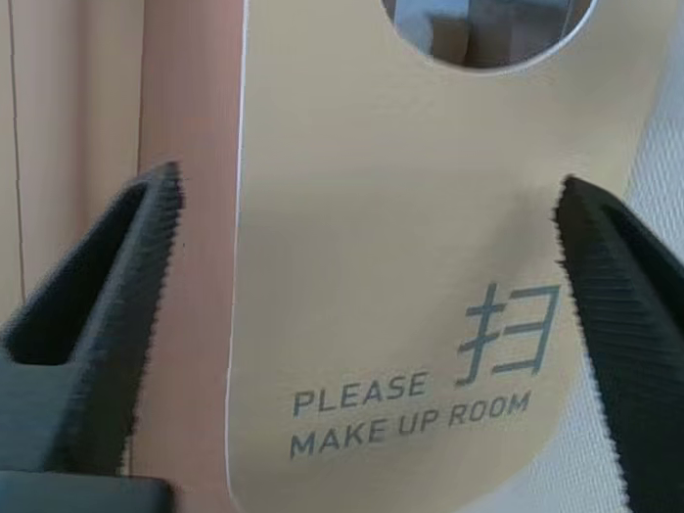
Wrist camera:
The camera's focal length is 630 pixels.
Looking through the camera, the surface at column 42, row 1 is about 0.45 m away.
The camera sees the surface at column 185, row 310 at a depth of 0.53 m.
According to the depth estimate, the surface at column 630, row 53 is 0.15 m from the camera.
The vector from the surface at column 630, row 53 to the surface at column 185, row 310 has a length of 0.44 m.
